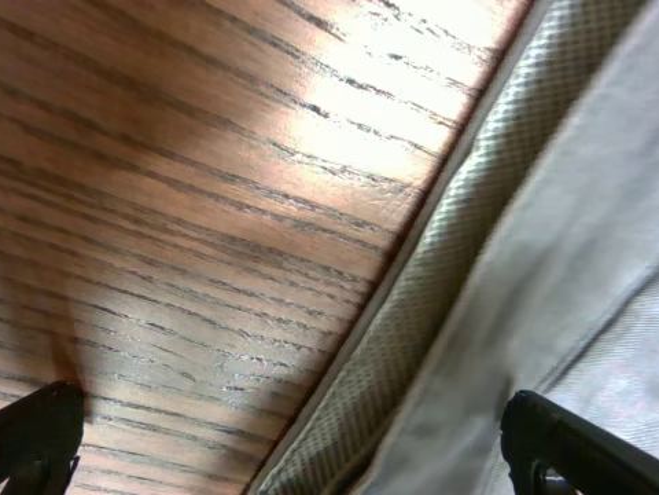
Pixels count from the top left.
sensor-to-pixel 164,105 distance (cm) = 8
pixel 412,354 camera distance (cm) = 11
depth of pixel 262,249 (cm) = 9
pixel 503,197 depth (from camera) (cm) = 10
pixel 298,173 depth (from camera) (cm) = 9
